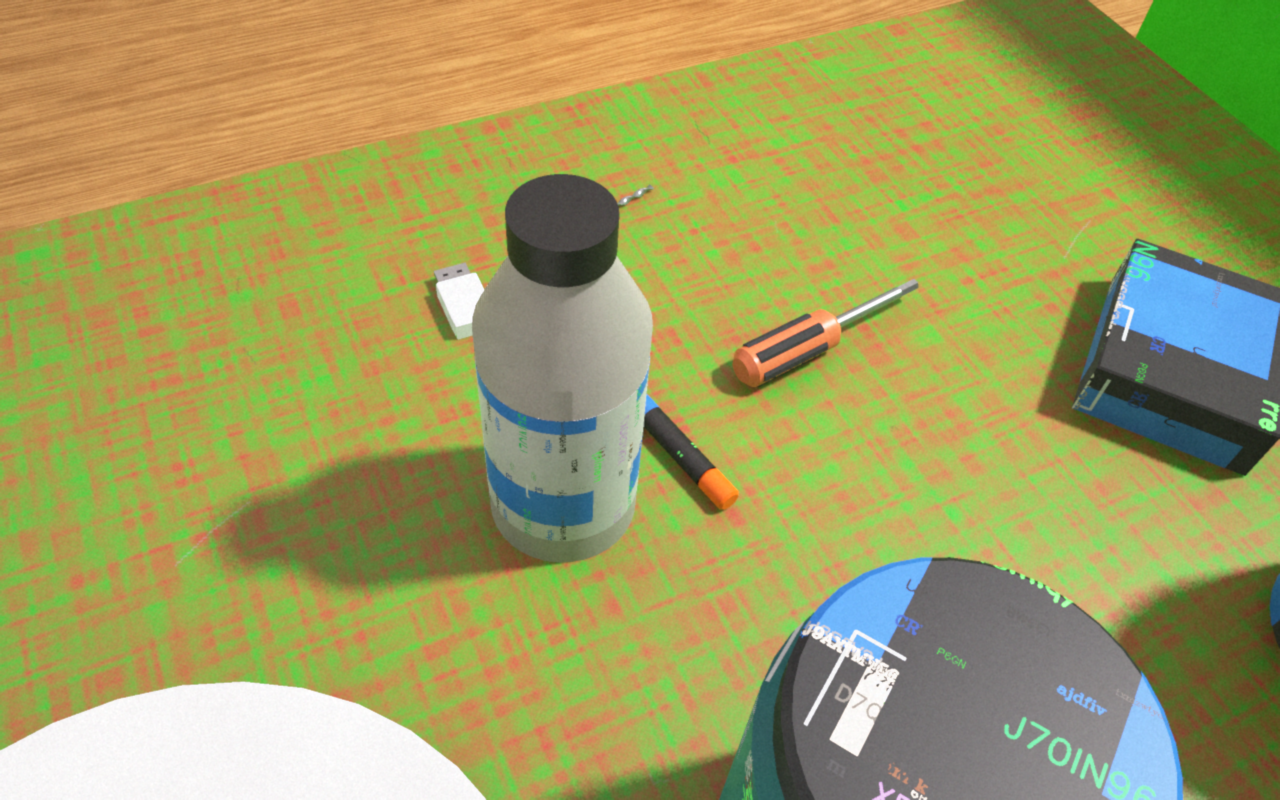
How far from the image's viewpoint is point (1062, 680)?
222 millimetres

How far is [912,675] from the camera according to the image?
22.1 centimetres

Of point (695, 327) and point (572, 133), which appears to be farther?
point (572, 133)

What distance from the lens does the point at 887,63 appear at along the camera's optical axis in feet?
1.858

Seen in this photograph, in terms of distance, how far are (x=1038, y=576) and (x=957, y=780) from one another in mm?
188

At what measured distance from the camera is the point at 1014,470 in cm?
40.5

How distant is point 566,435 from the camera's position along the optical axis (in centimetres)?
31.0

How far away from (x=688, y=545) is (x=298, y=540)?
0.138 m

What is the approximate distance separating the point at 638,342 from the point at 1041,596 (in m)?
0.127

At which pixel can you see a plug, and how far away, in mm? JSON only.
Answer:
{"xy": [458, 296], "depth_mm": 433}

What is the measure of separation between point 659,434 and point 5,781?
232 millimetres

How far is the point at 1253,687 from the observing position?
35.5cm

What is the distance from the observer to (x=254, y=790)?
0.307 meters

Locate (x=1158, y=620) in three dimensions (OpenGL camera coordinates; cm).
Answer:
(18.2, -7.7, -36.9)

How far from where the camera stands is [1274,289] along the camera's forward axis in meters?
0.436

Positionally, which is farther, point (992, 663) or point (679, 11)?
point (679, 11)

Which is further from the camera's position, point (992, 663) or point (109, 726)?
point (109, 726)

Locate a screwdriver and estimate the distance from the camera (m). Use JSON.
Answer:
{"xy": [802, 339], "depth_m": 0.417}

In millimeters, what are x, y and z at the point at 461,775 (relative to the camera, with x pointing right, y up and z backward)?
(-52, -109, -305)
